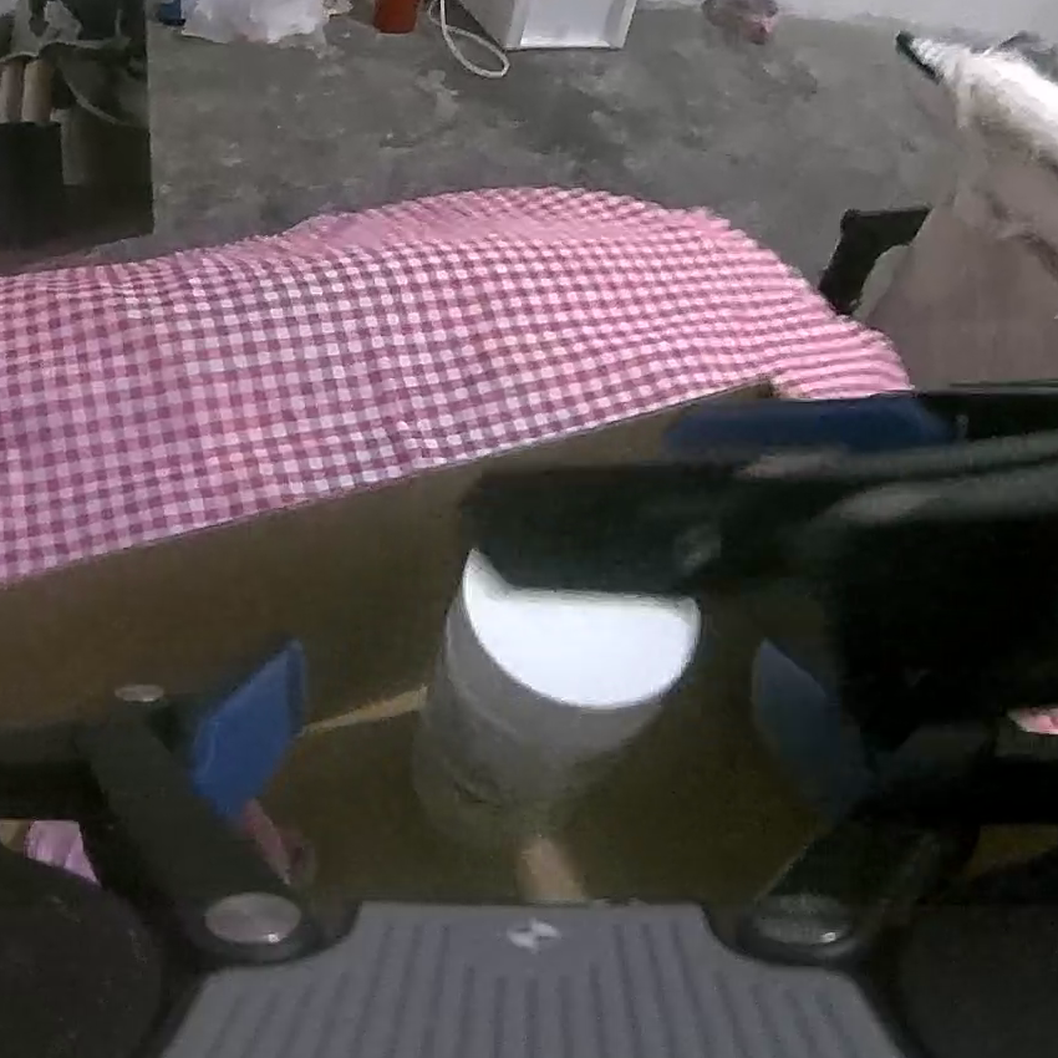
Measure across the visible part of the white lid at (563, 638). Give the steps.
Physical size ≈ 4.7 cm
Endpoints: (465, 617), (687, 665)
Apparent size = √((687 - 465)² + (665 - 617)²) = 227 px
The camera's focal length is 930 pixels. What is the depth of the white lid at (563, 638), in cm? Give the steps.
Depth = focal length · physical size / apparent size = 930 · 4.7 / 227 = 19.3 cm
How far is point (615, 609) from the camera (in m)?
0.193
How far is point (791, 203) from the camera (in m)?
1.475
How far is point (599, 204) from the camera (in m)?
0.484
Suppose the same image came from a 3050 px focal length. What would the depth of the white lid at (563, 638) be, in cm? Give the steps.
Depth = focal length · physical size / apparent size = 3050 · 4.7 / 227 = 63.1 cm
